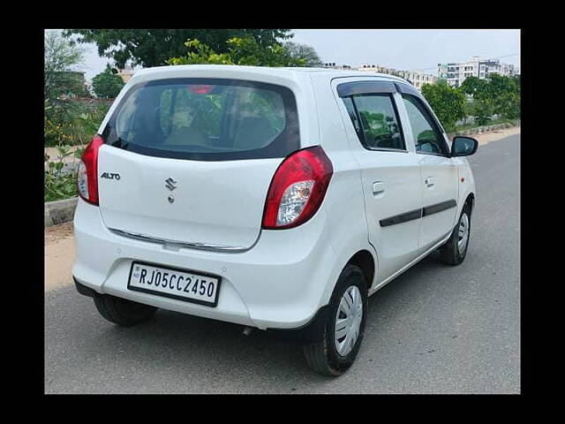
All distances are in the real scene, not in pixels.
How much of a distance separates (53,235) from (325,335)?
4056mm

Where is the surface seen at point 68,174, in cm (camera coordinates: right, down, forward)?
(-286, -50, 756)

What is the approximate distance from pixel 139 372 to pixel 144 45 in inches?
1207

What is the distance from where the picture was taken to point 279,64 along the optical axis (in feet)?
30.4

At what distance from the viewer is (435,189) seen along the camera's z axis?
4383 mm

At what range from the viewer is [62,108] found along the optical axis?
512 inches

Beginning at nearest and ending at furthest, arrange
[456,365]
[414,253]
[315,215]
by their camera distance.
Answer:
[315,215] → [456,365] → [414,253]

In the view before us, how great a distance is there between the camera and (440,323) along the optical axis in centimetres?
402

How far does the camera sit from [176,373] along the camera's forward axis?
10.5ft

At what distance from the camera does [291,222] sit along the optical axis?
276 cm

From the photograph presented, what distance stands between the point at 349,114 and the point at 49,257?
3.47m

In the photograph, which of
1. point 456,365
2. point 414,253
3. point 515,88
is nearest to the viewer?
point 456,365

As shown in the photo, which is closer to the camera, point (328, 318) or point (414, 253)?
point (328, 318)

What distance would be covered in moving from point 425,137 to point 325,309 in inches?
83.0

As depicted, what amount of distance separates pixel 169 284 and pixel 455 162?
303cm

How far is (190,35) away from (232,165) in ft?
98.8

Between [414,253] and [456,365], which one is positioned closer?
[456,365]

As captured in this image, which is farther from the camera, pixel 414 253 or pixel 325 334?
pixel 414 253

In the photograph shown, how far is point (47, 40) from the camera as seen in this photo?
13.6 m

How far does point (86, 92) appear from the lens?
14625mm

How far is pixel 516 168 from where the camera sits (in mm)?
13023

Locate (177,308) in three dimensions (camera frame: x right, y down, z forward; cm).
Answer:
(-55, 51, 296)

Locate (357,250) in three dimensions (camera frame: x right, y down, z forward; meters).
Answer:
(0.42, 0.21, 3.15)
